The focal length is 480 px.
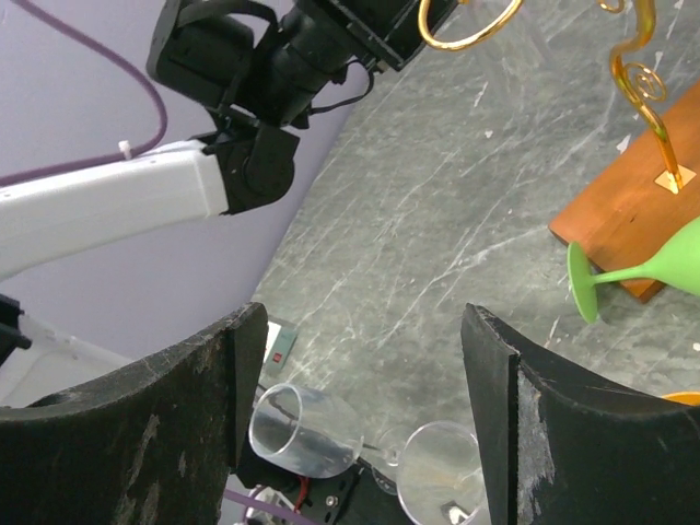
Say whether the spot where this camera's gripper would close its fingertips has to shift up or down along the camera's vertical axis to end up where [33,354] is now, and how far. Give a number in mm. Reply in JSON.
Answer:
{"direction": "down", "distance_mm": 49}

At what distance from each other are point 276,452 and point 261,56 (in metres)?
0.302

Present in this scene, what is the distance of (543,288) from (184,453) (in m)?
0.441

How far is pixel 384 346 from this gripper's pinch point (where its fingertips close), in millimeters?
432

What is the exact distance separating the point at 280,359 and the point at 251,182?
1.143 ft

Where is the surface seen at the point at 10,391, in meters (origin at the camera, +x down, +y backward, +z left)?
(0.091, -0.348, 0.239)

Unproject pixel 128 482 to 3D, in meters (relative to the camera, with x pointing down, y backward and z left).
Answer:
(0.033, -0.073, 0.033)

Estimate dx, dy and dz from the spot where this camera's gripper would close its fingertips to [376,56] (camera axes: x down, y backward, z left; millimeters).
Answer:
(-163, -183, -15)

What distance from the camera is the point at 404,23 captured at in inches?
12.54

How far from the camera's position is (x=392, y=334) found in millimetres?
571

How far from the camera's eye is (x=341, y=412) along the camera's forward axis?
1.310ft

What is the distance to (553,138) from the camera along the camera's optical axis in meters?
0.543

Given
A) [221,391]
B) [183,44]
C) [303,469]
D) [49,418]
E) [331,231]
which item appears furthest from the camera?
[331,231]

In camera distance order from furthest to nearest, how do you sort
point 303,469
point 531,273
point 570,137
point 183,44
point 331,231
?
point 331,231, point 570,137, point 531,273, point 303,469, point 183,44

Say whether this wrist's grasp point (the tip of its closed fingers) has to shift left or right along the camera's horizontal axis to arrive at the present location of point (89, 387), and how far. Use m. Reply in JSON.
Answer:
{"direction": "left", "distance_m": 0.052}

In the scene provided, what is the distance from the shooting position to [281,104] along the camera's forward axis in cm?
38.5

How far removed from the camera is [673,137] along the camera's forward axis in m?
0.427

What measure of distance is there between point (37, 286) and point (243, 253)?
286 mm

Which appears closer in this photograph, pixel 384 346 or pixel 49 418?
pixel 49 418

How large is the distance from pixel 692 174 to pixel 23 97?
73.5 centimetres

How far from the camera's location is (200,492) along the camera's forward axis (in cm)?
10.0

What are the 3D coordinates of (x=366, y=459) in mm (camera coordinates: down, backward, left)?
(214, -515, -19)

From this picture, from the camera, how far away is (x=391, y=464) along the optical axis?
0.495 metres

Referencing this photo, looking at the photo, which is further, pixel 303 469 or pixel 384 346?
pixel 384 346

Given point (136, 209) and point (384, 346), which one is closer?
point (136, 209)

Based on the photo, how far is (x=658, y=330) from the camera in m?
0.382
